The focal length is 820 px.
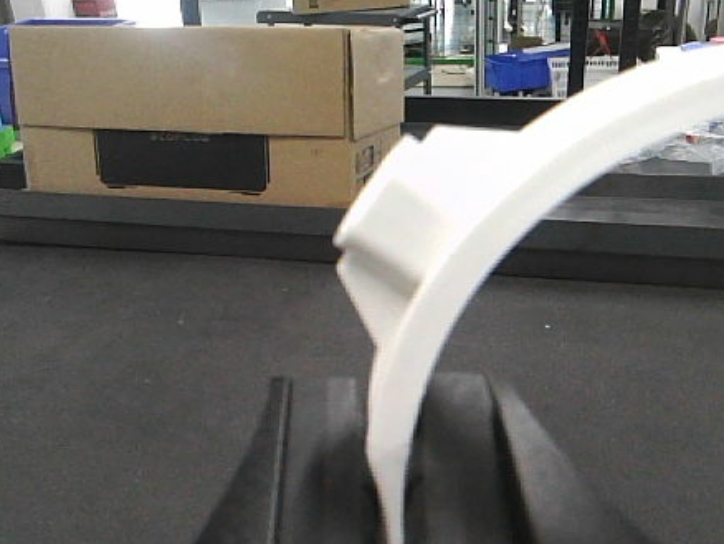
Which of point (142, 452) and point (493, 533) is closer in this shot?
point (493, 533)

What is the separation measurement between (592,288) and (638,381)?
18.2 centimetres

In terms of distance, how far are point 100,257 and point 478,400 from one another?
40.98 inches

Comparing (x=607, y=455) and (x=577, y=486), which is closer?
(x=577, y=486)

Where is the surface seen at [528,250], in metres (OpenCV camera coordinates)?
(0.190, -0.025, 0.934)

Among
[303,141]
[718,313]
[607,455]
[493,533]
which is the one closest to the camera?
[493,533]

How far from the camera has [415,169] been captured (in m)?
0.095

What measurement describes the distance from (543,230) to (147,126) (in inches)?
19.76

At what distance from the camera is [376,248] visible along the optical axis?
9.5 centimetres

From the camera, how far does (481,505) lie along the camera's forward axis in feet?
0.275

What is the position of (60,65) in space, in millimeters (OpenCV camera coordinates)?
(-377, -259, 1026)

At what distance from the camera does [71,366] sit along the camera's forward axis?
84.0 cm

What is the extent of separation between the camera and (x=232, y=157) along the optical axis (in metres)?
1.014

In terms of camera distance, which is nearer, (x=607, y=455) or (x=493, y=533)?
(x=493, y=533)

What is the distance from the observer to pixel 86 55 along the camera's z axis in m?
1.012

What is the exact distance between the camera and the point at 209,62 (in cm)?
97.3

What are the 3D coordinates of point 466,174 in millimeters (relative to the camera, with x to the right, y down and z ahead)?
(12, -11, 91)

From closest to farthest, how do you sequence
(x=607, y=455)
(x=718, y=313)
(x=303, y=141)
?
(x=607, y=455), (x=718, y=313), (x=303, y=141)

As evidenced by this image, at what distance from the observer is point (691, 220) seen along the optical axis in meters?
1.035

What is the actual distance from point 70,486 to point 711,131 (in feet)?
3.735

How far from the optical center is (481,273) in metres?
0.089

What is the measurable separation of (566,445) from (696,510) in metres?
0.111

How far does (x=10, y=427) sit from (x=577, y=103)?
76.1 centimetres
